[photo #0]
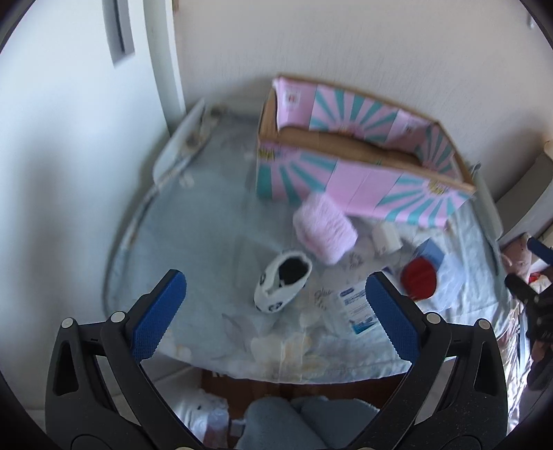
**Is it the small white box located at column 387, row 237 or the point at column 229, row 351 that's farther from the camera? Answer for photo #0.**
The small white box located at column 387, row 237.

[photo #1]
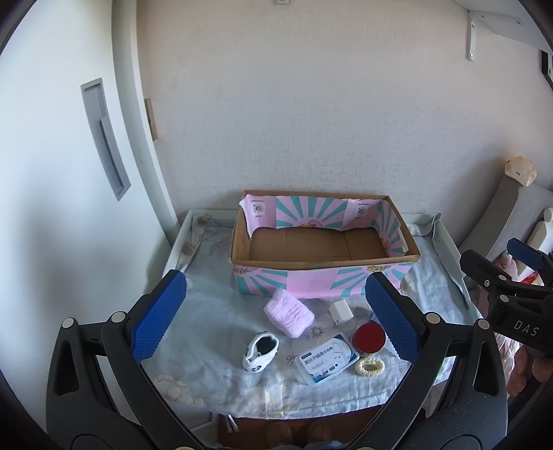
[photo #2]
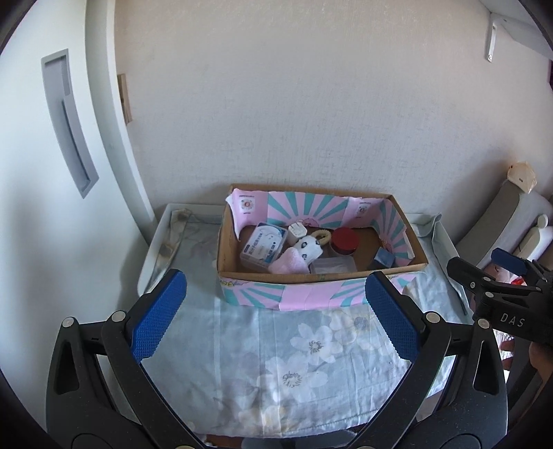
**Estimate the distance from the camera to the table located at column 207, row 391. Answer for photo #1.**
9.6 in.

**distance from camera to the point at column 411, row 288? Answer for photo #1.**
14.9 in.

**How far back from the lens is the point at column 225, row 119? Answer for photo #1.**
13.3 in.

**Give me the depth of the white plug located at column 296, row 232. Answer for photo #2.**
15.6 in.

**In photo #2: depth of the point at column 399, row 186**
15.0 in.

